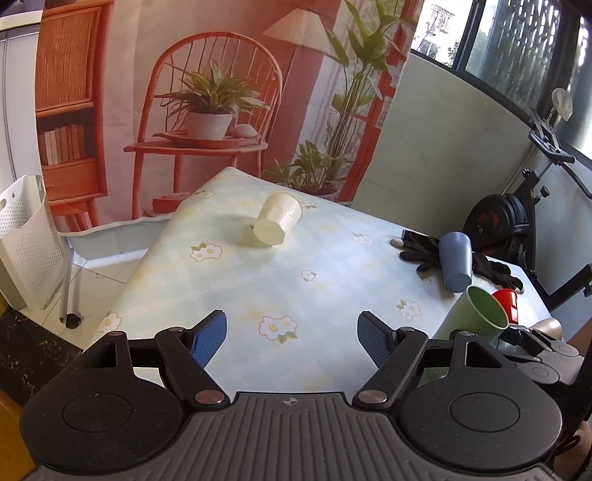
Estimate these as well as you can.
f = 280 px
the cream cup measured width	5.3 centimeters.
which farther the exercise bike vs the cream cup	The exercise bike.
the cream cup length	8.3 centimeters.
the table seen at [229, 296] depth (from camera)	31.9 centimeters.
direct distance the exercise bike seen at [518, 218]–the cream cup seen at [277, 224]	126.8 centimeters.
